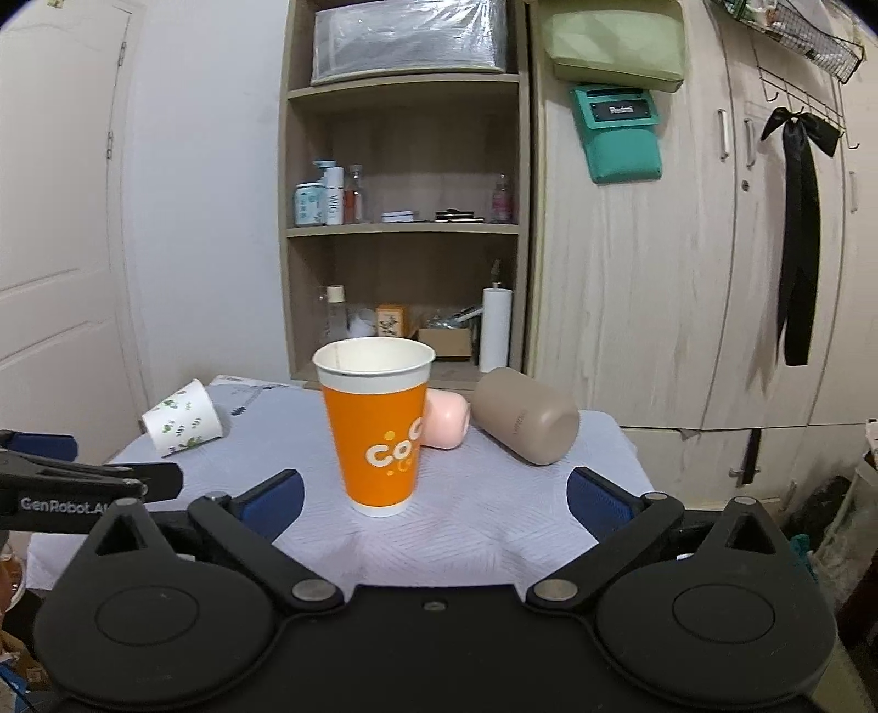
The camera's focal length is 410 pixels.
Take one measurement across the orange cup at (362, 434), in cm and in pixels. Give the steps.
True span ≈ 14.0 cm
Edge pixels: (353, 502), (376, 336)
Span in the image = √((376 − 353)² + (502 − 336)²) = 168 px
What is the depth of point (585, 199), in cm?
60.8
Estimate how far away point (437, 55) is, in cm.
57.7
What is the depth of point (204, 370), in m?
1.317
